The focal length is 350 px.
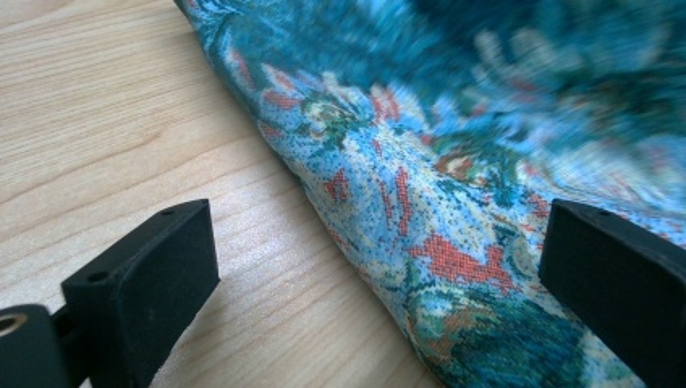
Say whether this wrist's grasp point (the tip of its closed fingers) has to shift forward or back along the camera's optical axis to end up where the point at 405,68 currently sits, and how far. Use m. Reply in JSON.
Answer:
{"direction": "forward", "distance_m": 0.039}

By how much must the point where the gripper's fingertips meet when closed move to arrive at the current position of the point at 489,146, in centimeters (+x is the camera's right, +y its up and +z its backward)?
(4.3, 2.5, -1.2)

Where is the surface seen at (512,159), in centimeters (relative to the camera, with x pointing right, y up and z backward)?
(5.9, 1.2, -12.3)

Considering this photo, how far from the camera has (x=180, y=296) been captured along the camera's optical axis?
2.91 inches

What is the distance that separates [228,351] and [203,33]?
0.116m

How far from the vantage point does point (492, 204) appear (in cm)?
10.0

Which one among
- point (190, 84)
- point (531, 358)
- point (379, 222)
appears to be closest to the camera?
point (531, 358)

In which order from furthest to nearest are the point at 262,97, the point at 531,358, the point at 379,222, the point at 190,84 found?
the point at 190,84
the point at 262,97
the point at 379,222
the point at 531,358

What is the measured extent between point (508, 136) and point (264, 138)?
94 millimetres

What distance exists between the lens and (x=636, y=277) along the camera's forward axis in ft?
0.204

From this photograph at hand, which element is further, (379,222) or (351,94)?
(351,94)

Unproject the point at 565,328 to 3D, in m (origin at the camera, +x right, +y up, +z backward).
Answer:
(0.051, -0.031, -0.080)

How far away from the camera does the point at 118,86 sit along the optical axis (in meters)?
0.137

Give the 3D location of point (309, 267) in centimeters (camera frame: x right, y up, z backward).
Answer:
(-1.1, -2.3, -11.2)

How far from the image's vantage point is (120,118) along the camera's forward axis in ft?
0.423

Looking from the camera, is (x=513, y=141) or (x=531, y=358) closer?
(x=531, y=358)

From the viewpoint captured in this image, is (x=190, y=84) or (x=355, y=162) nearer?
(x=355, y=162)

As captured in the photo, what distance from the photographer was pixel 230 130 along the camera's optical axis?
0.134 m

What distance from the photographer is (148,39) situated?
6.09 inches

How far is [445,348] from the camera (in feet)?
0.265

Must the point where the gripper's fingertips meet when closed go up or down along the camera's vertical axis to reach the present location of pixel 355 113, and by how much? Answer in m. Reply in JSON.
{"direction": "up", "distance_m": 0.033}

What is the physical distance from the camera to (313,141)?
4.19 inches

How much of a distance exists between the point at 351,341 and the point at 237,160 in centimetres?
7.3

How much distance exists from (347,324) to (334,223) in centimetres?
3.0

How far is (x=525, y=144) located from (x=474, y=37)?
0.059 m

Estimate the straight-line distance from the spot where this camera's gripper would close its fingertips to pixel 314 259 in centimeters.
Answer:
2.3

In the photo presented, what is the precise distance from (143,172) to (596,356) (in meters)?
0.137
